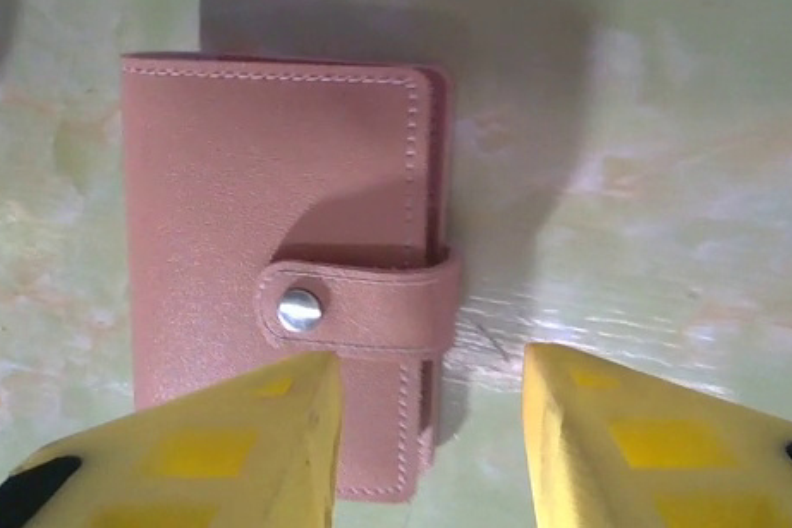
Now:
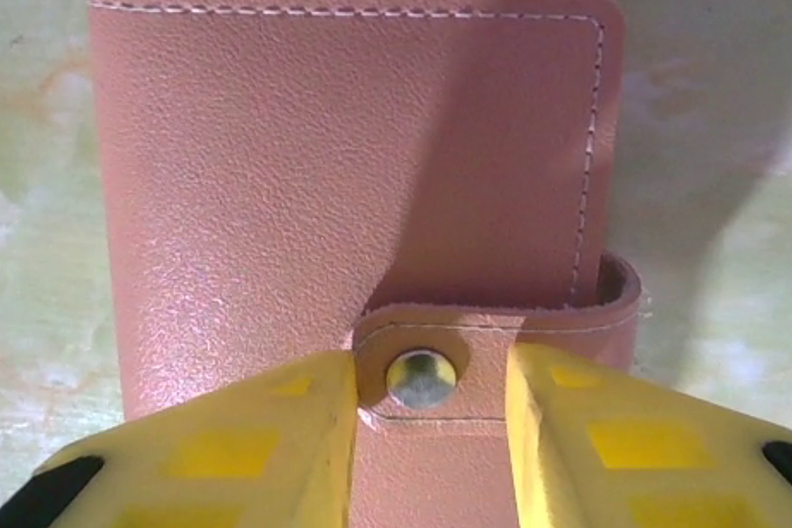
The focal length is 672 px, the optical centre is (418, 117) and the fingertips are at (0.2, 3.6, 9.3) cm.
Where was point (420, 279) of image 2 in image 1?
[302, 245]
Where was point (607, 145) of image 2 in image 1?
[422, 164]
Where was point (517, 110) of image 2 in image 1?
[362, 138]
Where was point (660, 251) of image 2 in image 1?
[493, 247]
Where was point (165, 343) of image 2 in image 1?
[157, 297]
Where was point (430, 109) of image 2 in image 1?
[313, 137]
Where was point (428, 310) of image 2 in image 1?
[303, 264]
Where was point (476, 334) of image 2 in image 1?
[333, 281]
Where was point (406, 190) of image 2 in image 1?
[297, 187]
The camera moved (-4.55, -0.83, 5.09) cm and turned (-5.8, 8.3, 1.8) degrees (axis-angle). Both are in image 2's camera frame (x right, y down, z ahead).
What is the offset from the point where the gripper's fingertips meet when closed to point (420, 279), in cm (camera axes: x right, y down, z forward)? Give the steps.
Same point in image 1: (302, 245)
Lens distortion: small
Without the rotation = (302, 245) rotated by (5.8, -8.3, -1.8) degrees = (204, 184)
Shift in x = 204 - 420 = -216 px
Pixels from centre = 204 - 418 = -214 px
Depth = (focal length * move right - pixels from centre * move ahead) / shift = (672 * (-4.55) - (-214) * 5.09) / (-216) = (-3057.6 - (-1089.26)) / (-216) = -1968.34 / (-216) = 9.1 cm
Right of the camera = (x - centre x) * depth / focal length = (420 - 418) * 9.1 / 672 = 0.0 cm
Down from the camera = (y - centre y) * depth / focal length = (279 - 117) * 9.1 / 672 = 2.2 cm
Offset = (right, down, depth) - fingertips = (0.0, 2.2, 9.1) - (0.2, 3.6, 9.3) = (-0.2, -1.4, -0.2) cm
Between the fingers? maybe
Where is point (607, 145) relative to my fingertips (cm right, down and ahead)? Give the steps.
Same point in image 1: (422, 164)
Lens distortion: small
Without the rotation = (422, 164) rotated by (5.8, -8.3, -1.8) degrees = (324, 97)
Shift in x = 324 - 607 = -283 px
Pixels from centre = 324 - 418 = -94 px
Depth = (focal length * move right - pixels from centre * move ahead) / shift = (672 * (-4.55) - (-94) * 5.09) / (-283) = (-3057.6 - (-478.46)) / (-283) = -2579.14 / (-283) = 9.1 cm
Right of the camera = (x - centre x) * depth / focal length = (607 - 418) * 9.1 / 672 = 2.6 cm
Down from the camera = (y - centre y) * depth / focal length = (145 - 117) * 9.1 / 672 = 0.4 cm
Offset = (right, down, depth) - fingertips = (2.6, 0.4, 9.1) - (0.2, 3.6, 9.3) = (2.4, -3.2, -0.2) cm
Between the fingers? no
